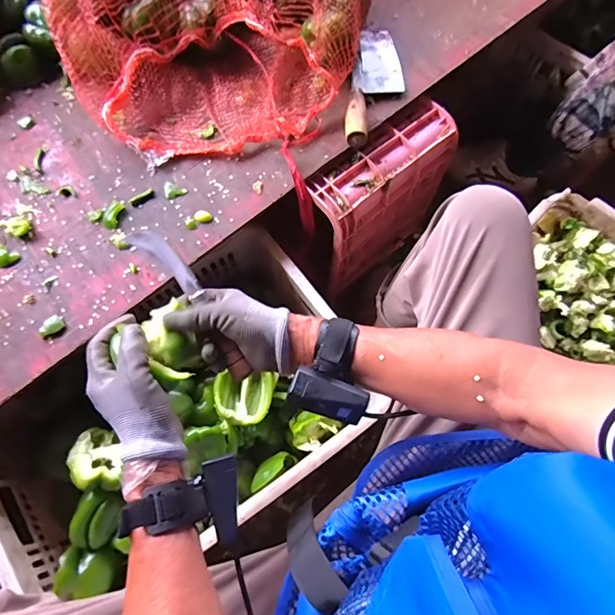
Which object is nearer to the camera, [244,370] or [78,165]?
[244,370]

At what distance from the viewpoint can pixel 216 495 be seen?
372mm

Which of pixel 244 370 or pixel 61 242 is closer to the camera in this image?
pixel 244 370

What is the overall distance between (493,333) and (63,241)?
56.9 cm

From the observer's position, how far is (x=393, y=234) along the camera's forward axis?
0.85m

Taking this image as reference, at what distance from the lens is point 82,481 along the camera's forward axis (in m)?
0.53

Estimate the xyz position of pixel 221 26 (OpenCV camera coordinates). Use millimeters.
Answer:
(-130, -425, 640)

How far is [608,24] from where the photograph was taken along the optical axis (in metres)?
0.93

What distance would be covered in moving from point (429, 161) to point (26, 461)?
781 mm

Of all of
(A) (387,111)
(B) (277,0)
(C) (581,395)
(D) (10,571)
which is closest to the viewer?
(C) (581,395)

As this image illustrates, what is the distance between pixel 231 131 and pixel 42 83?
1.111ft

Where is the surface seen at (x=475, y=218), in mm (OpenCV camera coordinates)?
(193, -102, 485)

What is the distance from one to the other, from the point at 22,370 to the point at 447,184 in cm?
95.4

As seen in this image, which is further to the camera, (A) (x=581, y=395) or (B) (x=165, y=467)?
(B) (x=165, y=467)

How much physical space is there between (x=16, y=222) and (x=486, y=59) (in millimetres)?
939

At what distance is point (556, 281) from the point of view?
2.244ft

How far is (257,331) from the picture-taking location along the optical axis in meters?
0.39

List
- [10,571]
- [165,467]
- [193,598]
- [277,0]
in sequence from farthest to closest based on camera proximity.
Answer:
[277,0] > [10,571] > [165,467] > [193,598]

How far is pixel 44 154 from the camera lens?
0.64 meters

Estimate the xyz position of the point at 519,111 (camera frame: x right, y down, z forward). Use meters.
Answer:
(0.459, -0.425, 0.917)

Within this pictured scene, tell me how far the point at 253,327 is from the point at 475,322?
10.05 inches

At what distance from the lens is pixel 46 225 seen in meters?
0.59

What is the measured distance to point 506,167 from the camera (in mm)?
968
